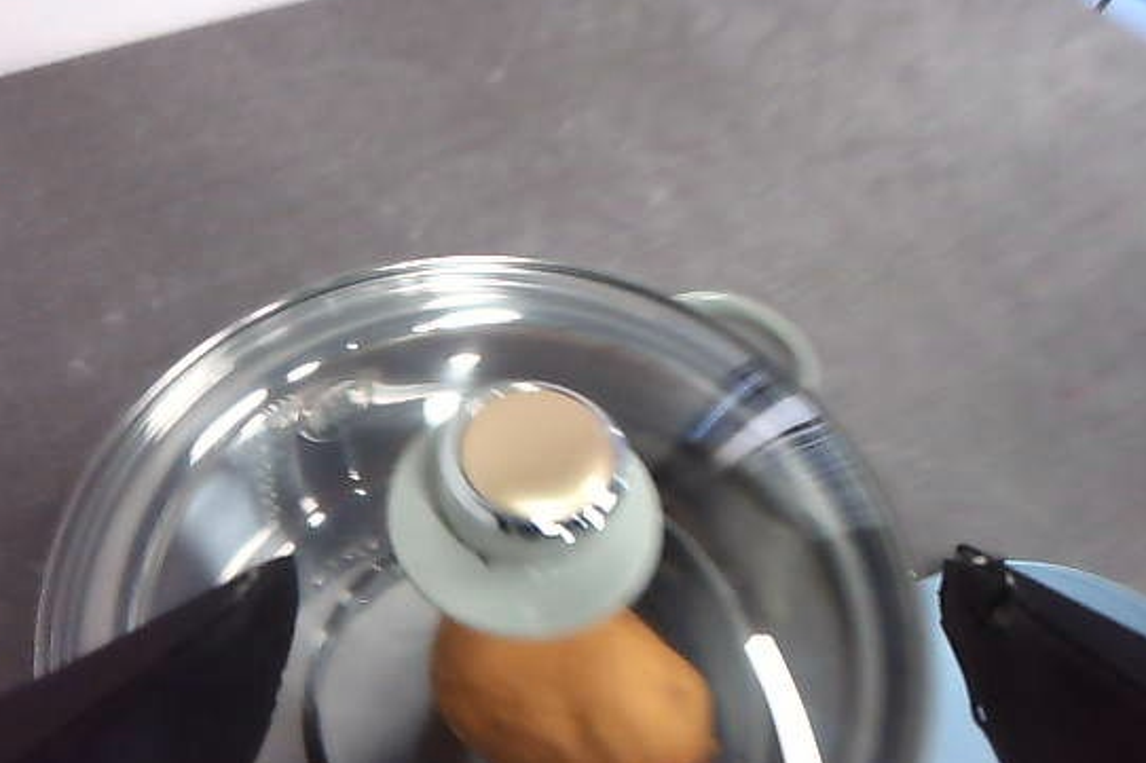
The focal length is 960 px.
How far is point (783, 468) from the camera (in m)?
0.338
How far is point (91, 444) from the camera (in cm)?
43.0
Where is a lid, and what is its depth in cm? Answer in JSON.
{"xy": [493, 455], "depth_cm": 23.5}
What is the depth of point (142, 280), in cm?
49.0
